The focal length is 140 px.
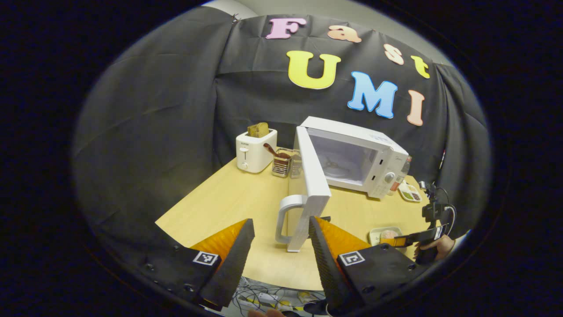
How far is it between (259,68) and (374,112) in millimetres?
896

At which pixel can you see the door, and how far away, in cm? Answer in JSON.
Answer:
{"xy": [310, 185], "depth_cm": 20.8}

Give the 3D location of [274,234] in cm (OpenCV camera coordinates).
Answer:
(-2.3, 25.9, 38.2)

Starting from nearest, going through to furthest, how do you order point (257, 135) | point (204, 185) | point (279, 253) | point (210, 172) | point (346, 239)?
1. point (346, 239)
2. point (279, 253)
3. point (204, 185)
4. point (257, 135)
5. point (210, 172)

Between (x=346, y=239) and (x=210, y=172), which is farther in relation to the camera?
(x=210, y=172)

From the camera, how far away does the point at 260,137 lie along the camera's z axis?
66.3cm

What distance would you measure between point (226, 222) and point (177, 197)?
69.9 centimetres

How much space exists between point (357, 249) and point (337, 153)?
2.560 ft

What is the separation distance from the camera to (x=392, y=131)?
2.745 ft

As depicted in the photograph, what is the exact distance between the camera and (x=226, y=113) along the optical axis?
952mm

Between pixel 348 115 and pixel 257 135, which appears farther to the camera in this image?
pixel 348 115

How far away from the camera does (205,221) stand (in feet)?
1.248

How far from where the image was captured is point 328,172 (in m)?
0.647

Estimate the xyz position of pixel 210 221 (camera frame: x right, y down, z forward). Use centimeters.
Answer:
(-23.7, 23.0, 38.5)

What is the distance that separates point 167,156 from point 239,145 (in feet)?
1.746

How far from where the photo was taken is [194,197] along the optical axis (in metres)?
0.473

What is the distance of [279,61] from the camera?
73.9cm

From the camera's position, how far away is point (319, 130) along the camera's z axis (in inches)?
19.90
